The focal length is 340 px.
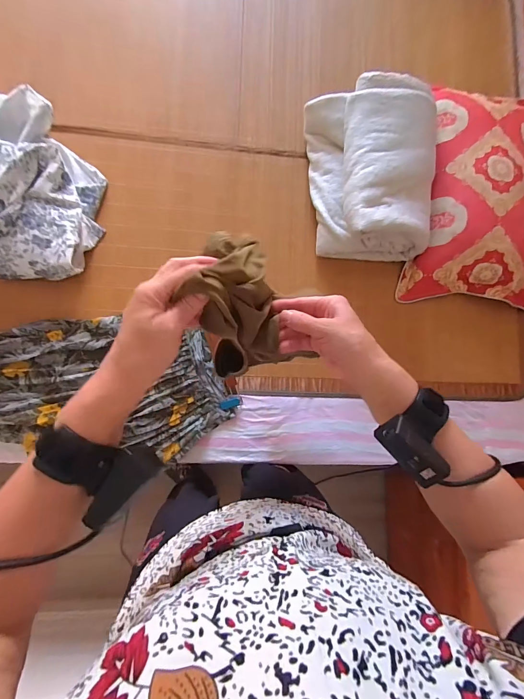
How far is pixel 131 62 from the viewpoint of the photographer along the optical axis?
1012 millimetres

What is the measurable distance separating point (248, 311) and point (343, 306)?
4.17 inches

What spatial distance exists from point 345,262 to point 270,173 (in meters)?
0.351

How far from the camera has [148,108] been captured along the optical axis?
0.993 meters

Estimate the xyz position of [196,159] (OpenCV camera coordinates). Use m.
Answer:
(-0.188, -0.550, 0.977)

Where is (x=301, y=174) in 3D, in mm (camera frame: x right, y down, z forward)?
(119, -529, 1018)

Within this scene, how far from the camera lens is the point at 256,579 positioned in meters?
0.262

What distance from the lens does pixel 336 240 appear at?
0.944 meters

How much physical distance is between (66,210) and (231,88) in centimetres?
62.5

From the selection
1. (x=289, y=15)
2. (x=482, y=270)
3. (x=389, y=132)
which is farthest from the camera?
(x=289, y=15)

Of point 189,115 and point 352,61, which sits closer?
point 189,115

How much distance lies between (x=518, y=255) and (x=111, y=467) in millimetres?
1116

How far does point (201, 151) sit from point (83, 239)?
0.426 m

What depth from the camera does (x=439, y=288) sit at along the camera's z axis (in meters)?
1.003

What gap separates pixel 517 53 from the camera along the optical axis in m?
1.115

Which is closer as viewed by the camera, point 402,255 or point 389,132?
point 389,132

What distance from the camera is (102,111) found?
973 millimetres

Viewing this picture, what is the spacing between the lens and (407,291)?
101.3cm

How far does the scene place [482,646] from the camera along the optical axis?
0.701 ft

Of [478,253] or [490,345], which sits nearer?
[478,253]

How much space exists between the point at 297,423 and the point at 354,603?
72.0cm

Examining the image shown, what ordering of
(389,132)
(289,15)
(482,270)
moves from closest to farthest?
(389,132)
(482,270)
(289,15)

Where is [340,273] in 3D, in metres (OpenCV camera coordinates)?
(0.234, -0.226, 1.005)
